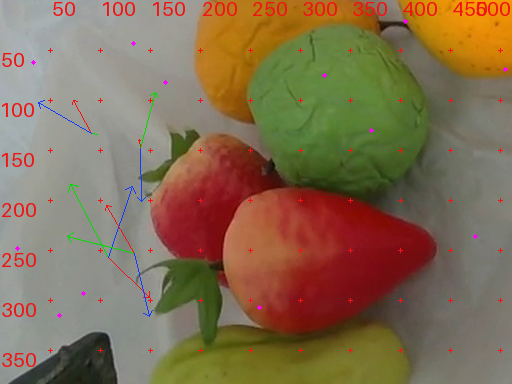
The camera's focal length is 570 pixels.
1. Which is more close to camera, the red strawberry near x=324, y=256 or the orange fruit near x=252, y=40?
red strawberry
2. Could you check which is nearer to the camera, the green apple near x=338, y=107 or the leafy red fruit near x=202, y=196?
green apple
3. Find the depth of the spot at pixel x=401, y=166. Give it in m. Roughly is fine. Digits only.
0.20
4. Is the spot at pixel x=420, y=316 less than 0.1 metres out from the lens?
Nope
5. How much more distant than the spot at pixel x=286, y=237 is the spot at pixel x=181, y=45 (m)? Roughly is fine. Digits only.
0.17
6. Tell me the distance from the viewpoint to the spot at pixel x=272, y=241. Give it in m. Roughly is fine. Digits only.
0.19
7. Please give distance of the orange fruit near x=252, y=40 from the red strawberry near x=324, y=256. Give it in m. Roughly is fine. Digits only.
0.10
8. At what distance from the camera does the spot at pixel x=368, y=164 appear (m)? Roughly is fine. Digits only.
0.20
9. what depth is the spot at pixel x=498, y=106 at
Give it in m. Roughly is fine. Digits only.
0.21
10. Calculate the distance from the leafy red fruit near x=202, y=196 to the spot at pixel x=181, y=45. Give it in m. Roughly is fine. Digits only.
0.16
